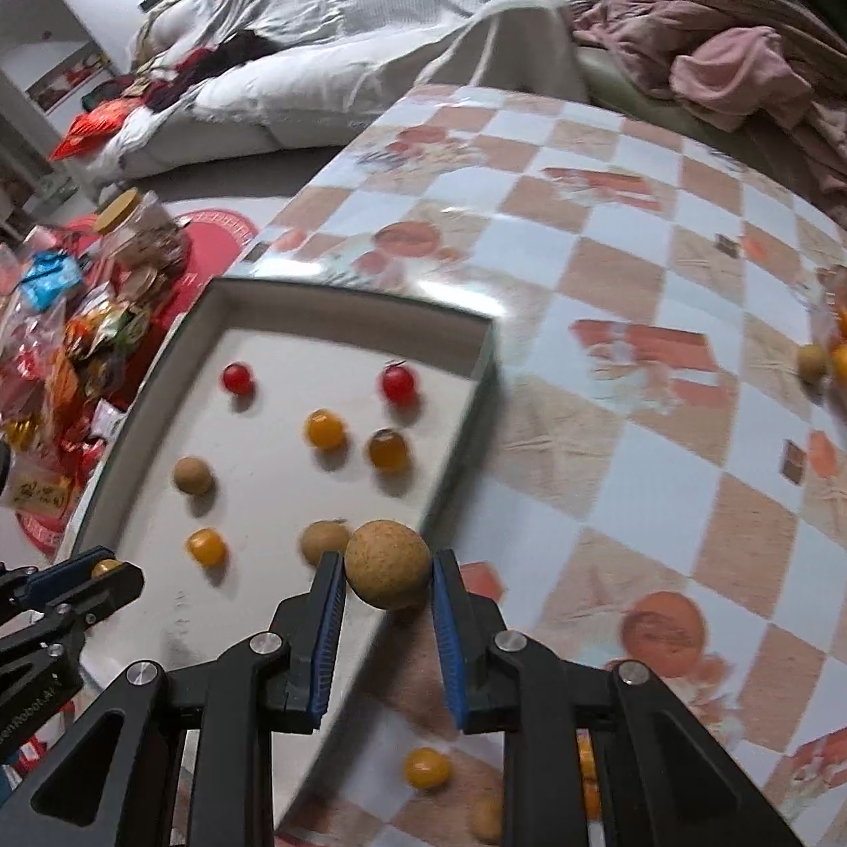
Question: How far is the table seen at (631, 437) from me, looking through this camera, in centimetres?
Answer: I'd estimate 19.0 centimetres.

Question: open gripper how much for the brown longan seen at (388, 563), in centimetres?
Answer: I'd say 2.5 centimetres.

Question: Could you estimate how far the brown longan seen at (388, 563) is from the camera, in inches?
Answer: 4.4 inches from the camera.

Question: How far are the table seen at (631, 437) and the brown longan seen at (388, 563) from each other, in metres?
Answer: Straight line: 0.156 metres.

